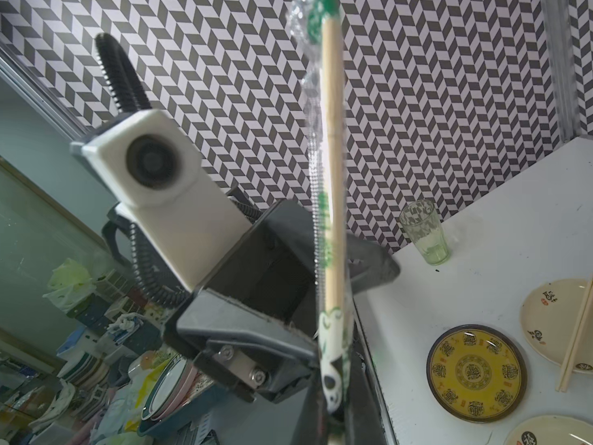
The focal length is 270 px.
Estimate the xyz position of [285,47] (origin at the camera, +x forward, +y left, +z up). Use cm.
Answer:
(57.8, 1.7, 34.1)

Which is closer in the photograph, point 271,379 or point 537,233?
point 271,379

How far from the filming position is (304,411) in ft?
0.241

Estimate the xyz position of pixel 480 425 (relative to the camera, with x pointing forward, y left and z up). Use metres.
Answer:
(0.366, -0.270, -0.279)

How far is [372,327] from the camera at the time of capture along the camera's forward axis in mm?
603

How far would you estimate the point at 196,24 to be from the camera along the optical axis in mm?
561

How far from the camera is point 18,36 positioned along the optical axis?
569mm

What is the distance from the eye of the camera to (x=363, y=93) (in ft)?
2.018

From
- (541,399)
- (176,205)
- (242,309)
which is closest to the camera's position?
(242,309)

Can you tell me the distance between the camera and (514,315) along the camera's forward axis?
439 millimetres

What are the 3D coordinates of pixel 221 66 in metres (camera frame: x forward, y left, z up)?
(0.591, 0.152, 0.304)

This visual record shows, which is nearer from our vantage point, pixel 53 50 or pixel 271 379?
pixel 271 379

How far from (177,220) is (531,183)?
808 mm

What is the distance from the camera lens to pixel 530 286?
45.6cm

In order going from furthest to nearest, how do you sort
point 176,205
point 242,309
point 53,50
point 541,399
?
point 53,50 > point 541,399 > point 176,205 > point 242,309

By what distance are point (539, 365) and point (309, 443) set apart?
0.502 meters

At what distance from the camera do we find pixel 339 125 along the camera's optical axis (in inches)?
2.40

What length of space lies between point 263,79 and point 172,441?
2.854 feet

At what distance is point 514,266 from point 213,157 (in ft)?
2.251

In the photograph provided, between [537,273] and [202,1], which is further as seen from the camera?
[202,1]

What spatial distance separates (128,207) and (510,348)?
53.6 centimetres

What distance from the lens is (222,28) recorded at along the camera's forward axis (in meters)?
0.564

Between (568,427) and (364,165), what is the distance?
0.563 meters
